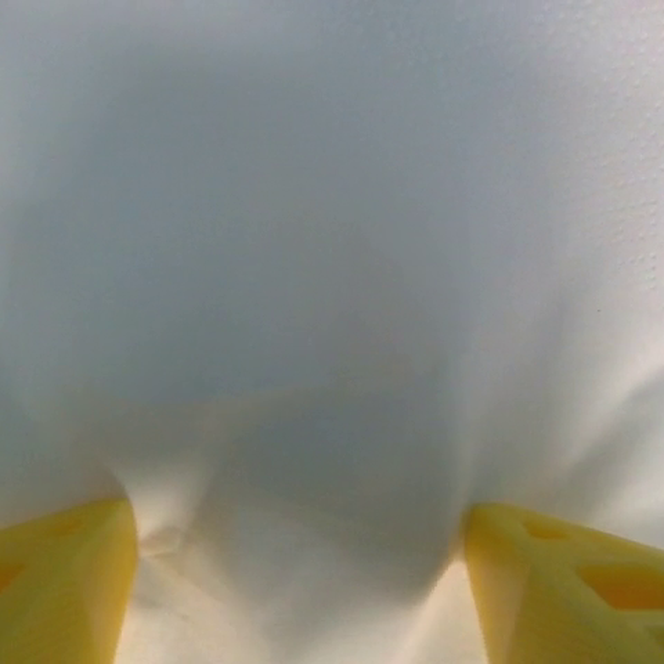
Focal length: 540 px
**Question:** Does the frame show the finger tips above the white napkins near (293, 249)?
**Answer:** No.

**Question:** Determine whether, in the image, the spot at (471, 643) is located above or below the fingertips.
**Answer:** Below.

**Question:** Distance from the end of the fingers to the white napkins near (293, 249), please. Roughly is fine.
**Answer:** 0.05m.

